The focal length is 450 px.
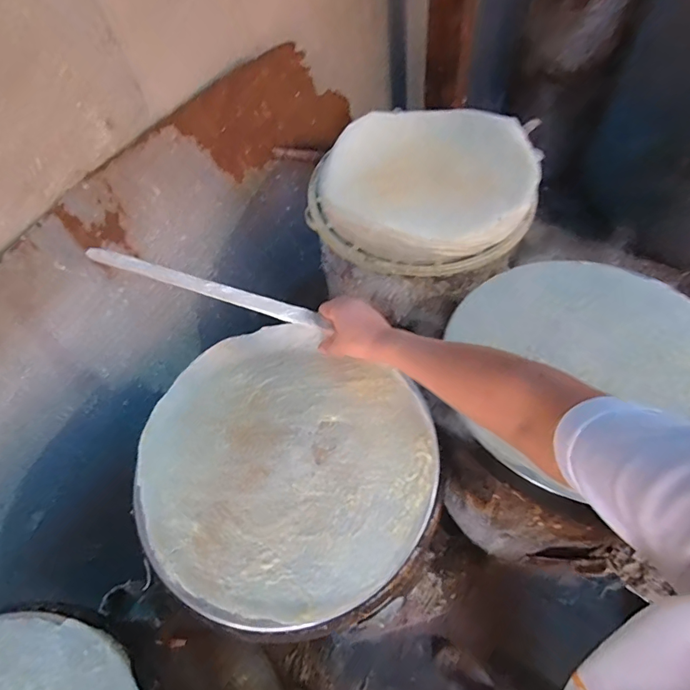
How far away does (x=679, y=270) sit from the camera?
5.417 feet

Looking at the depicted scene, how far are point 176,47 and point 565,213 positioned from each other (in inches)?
66.67

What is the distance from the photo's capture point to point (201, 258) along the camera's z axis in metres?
0.941

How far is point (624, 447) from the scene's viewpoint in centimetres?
28.0

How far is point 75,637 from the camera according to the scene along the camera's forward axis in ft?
1.535

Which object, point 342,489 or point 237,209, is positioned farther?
point 237,209

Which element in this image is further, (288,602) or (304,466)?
(304,466)

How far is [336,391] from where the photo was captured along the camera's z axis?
0.601 metres

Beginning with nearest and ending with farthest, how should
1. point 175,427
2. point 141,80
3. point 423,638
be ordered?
1. point 175,427
2. point 141,80
3. point 423,638

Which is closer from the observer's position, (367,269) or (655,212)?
(367,269)

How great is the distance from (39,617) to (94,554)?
1.416 ft

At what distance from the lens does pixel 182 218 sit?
88.0 cm

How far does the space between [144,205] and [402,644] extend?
1206 mm

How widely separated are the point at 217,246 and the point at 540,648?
1.265m

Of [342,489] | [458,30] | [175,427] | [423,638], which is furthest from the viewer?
[458,30]

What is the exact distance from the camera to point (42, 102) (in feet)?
2.057

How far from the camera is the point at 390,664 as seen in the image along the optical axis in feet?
3.770

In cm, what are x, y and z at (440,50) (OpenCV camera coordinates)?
(27.8, -85.7, 129.7)

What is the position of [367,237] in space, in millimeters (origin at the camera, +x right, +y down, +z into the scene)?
(38, -181, 750)

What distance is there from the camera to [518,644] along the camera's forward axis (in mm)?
1139

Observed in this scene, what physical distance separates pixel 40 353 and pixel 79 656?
45.6 centimetres

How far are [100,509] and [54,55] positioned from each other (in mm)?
778

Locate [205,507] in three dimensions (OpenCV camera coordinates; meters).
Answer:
(-0.166, 0.194, 0.532)
